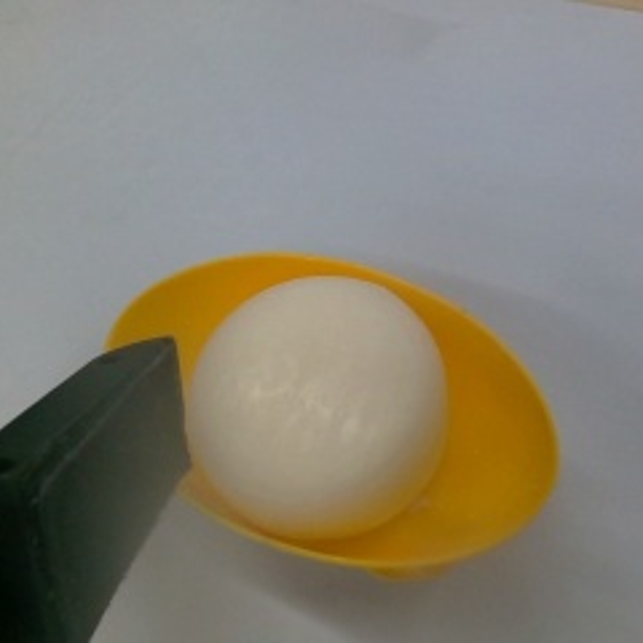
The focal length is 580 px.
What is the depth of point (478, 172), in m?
0.247
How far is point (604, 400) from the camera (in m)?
0.192
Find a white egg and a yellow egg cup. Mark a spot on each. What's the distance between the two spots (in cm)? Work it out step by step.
White egg: at (317, 387), depth ≈ 14.1 cm
Yellow egg cup: at (483, 496), depth ≈ 15.5 cm
Offset across the image ≈ 5.2 cm
Depth offset = 15.5 - 14.1 = 1.4 cm
Total distance = √(offset across the image² + depth offset²) = √(5.2² + 1.4²) = 5.4 cm
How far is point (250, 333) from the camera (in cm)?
15.0
